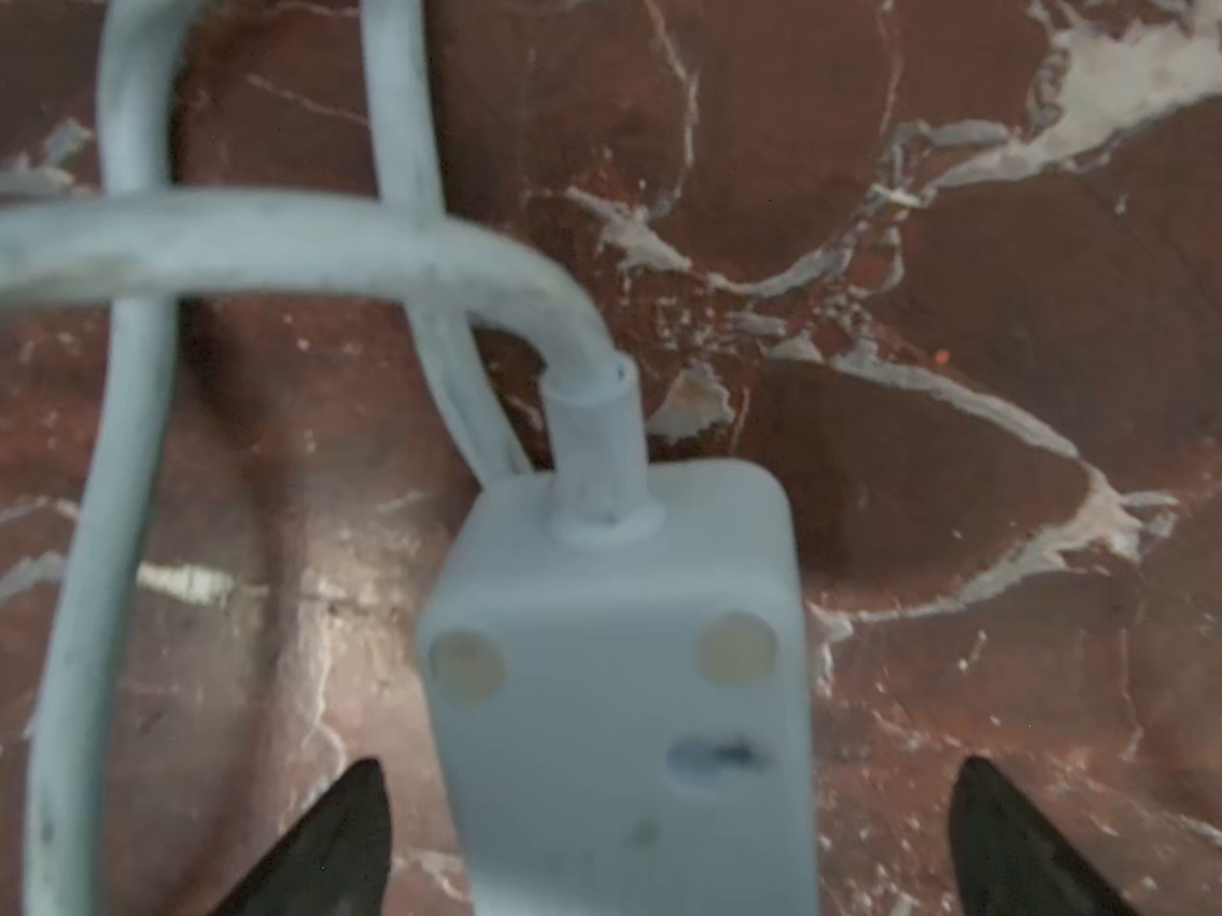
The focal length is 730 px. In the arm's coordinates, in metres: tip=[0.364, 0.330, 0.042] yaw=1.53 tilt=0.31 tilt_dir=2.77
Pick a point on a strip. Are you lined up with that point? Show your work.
Strip: at (634, 732)
Where the gripper would land: (669, 794)
Error right in the image ≈ -0.005 m
Error up in the image ≈ 0.016 m
Image right, in the arm's axes = (cos(yaw), sin(yaw)) = (cos(1.53), sin(1.53)) = (0.041, 0.999)
Image up, in the arm's axes = (-sin(yaw), cos(yaw)) = (-0.999, 0.041)
Move = error right × image right + error up × image up = -0.005 × (0.041, 0.999) + 0.016 × (-0.999, 0.041) = (-0.016, -0.004) m
Goal = tip + move = (0.364, 0.330) + (-0.016, -0.004) = (0.348, 0.326) m
Distance to move = √((-0.016)² + (-0.004)²) = 0.016 m
Lined up (within 0.02 m)? 0.016 < 0.02, so yes
